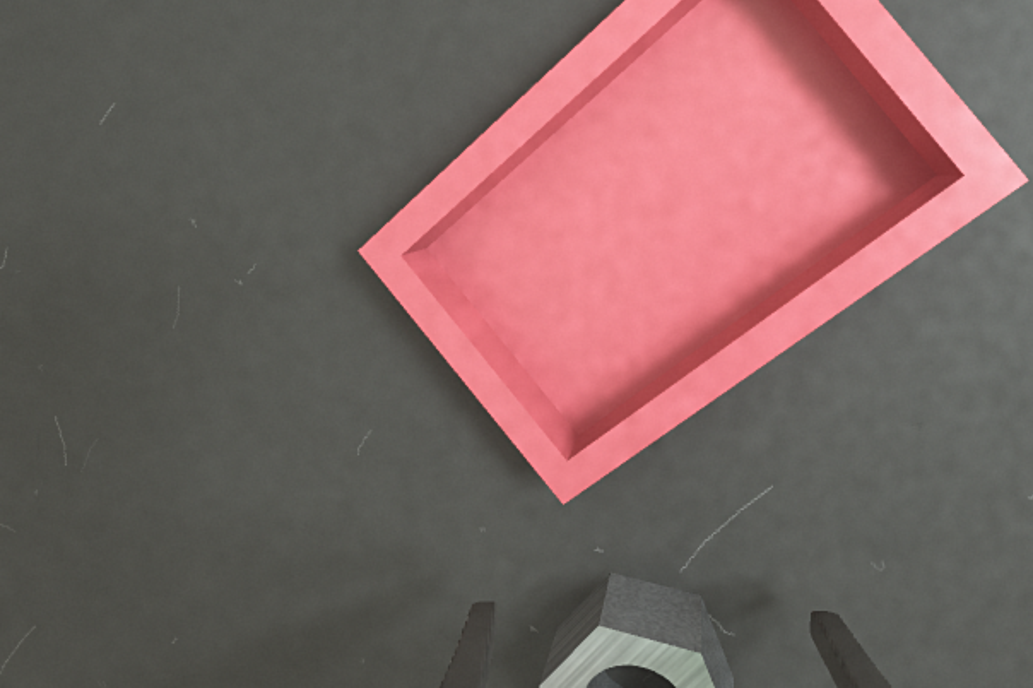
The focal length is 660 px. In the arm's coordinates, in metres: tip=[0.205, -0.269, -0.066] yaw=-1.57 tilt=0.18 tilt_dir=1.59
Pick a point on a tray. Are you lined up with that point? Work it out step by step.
Tray: at (686, 194)
Going straight down, the gripper lands at: (657, 565)
Offset right in the image ~ 0.004 m
Offset up in the image ~ 0.091 m
Image right, in the arm's axes = (cos(yaw), sin(yaw)) = (cos(-1.57), sin(-1.57)) = (0.001, -1.000)
Image up, in the arm's axes = (-sin(yaw), cos(yaw)) = (1.000, 0.001)
Move = offset right * image right + offset up * image up = 0.004 * (0.001, -1.000) + 0.091 * (1.000, 0.001) = (0.091, -0.004) m
New position = tip + move = (0.205, -0.269) + (0.091, -0.004) = (0.296, -0.273) m
Distance to move = sqrt(0.091**2 + (-0.004)**2) = 0.091 m
Lined up (within 0.02 m)? 0.091 >= 0.02, so no
